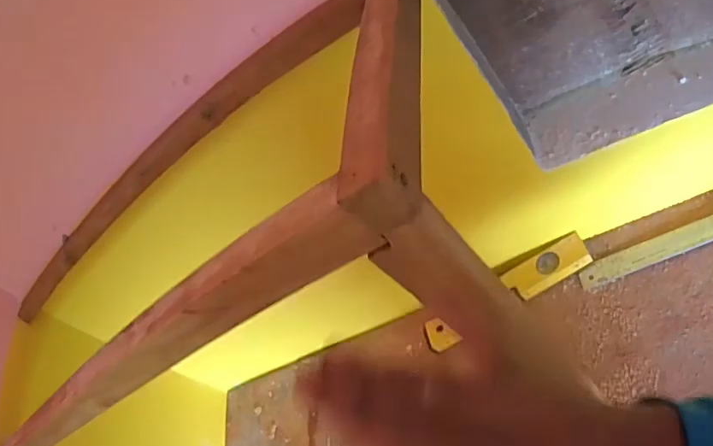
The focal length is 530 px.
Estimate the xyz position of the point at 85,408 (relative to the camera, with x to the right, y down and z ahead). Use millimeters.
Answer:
(-273, 154, 435)

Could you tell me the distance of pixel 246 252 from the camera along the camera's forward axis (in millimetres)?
297

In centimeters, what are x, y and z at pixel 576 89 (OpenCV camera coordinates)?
(30.1, -20.1, 69.7)

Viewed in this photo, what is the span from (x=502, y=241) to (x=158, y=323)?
0.557 metres

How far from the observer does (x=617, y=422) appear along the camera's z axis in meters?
0.182

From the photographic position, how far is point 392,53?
0.323 metres

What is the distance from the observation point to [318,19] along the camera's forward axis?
19.29 inches

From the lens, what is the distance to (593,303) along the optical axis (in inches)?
27.13

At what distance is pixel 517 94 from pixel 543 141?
0.087 metres

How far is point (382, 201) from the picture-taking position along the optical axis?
0.254m

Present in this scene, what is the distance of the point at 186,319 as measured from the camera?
1.092 ft

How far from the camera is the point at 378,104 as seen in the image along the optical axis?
0.943 feet

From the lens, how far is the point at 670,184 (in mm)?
654

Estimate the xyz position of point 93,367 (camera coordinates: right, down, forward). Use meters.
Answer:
(-0.232, 0.105, 0.396)
